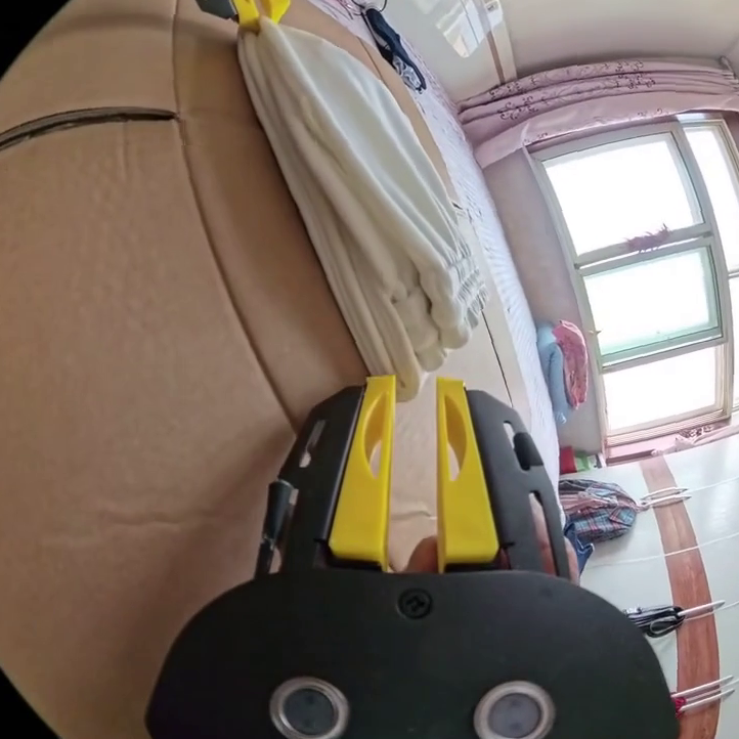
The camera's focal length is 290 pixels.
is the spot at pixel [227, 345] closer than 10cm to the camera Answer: No.
